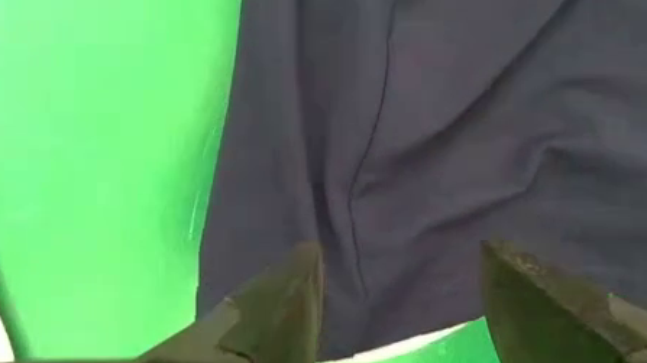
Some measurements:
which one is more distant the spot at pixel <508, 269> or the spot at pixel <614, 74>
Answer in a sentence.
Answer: For the spot at pixel <508, 269> versus the spot at pixel <614, 74>, the deeper object is the spot at pixel <614, 74>.
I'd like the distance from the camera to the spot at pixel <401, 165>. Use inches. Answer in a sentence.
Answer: From where the picture was taken, the spot at pixel <401, 165> is about 7.2 inches away.
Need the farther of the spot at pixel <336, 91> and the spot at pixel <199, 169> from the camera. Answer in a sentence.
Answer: Measured from the camera, the farther of the spot at pixel <336, 91> and the spot at pixel <199, 169> is the spot at pixel <199, 169>.
